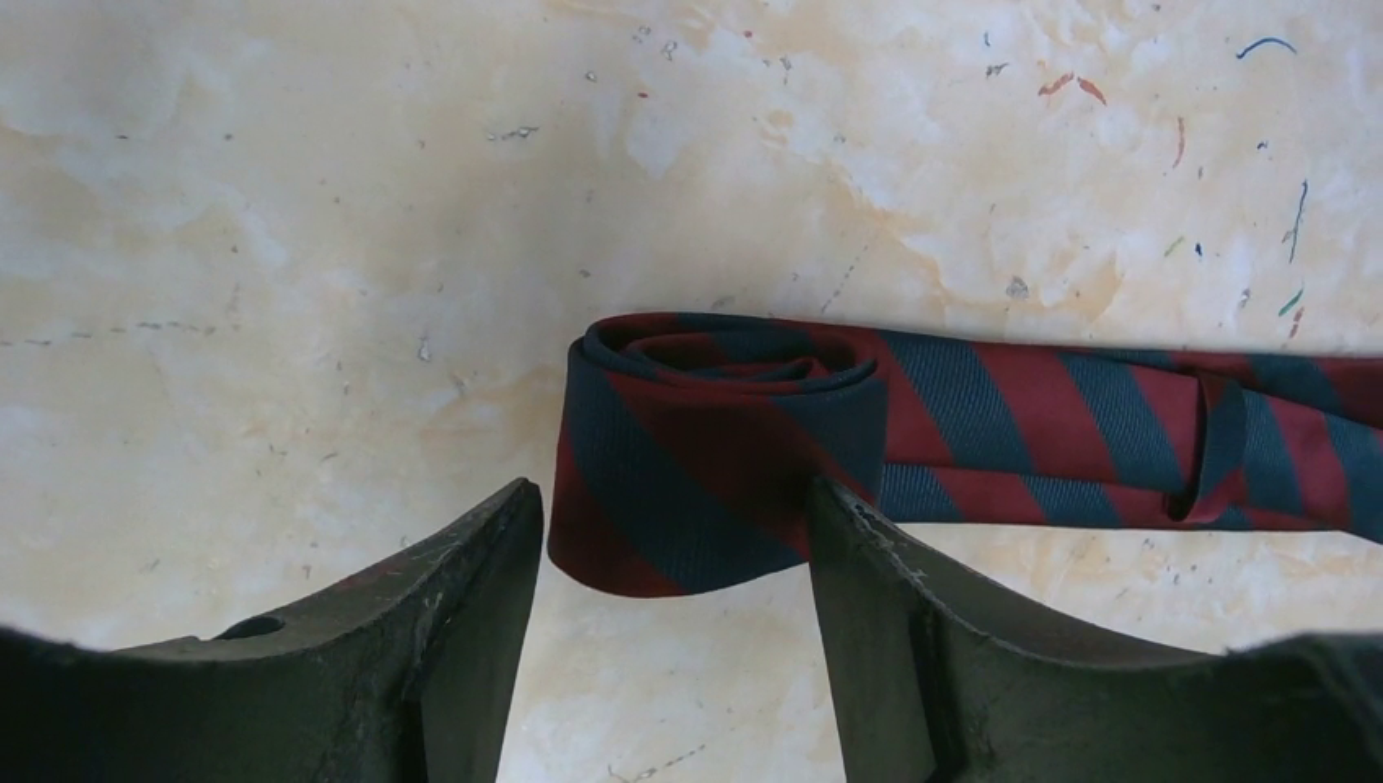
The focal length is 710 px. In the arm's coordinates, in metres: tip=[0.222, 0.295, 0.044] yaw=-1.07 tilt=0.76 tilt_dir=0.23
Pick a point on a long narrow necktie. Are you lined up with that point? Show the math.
Long narrow necktie: at (728, 406)
Going straight down, the gripper lands at: (673, 493)
Offset right in the picture: about 0.007 m
Offset up in the picture: about 0.020 m
Picture right, in the arm's axes = (cos(yaw), sin(yaw)) = (cos(-1.07), sin(-1.07)) = (0.480, -0.877)
Picture up, in the arm's axes = (-sin(yaw), cos(yaw)) = (0.877, 0.480)
Move = offset right * picture right + offset up * picture up = 0.007 * (0.480, -0.877) + 0.020 * (0.877, 0.480) = (0.021, 0.003) m
Target = tip + move = (0.222, 0.295) + (0.021, 0.003) = (0.243, 0.298) m
Distance to move = sqrt(0.021^2 + 0.003^2) = 0.021 m
Lined up (within 0.02 m)? 0.021 >= 0.02, so no
